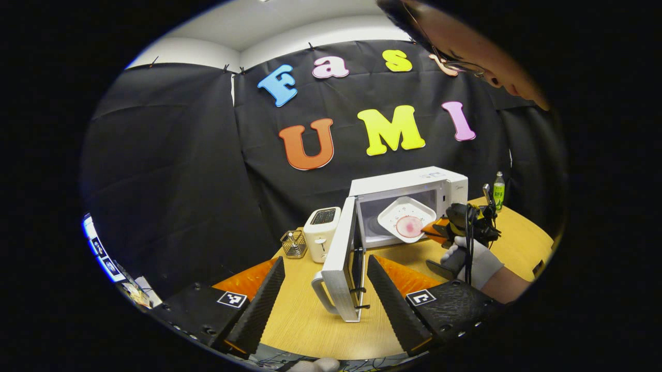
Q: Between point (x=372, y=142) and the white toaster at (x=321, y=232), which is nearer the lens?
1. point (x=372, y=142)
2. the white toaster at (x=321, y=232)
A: 2
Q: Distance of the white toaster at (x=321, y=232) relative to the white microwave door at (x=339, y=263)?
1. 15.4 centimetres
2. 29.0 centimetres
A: 2
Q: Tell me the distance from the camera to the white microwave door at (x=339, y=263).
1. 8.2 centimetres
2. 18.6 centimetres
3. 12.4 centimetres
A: 2
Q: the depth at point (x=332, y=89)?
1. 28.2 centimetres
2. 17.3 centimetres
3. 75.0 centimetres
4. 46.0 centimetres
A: 3
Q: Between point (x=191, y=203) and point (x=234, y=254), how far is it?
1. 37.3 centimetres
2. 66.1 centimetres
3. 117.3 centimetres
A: 1
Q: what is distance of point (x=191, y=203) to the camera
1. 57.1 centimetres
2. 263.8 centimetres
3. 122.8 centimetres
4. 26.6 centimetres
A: 1
